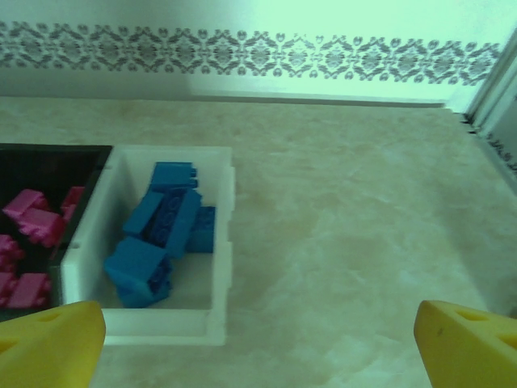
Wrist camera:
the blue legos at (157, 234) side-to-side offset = left 90 mm
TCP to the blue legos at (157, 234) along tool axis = 174 mm
